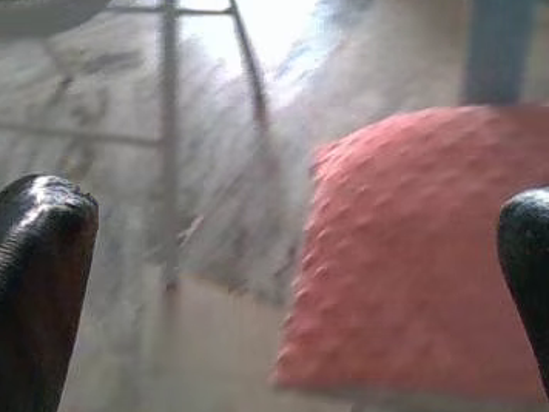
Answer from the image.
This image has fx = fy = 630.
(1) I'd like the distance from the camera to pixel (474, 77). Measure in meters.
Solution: 0.483
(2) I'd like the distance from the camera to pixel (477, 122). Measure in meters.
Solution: 0.445
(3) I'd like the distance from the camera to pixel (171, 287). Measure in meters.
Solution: 0.858
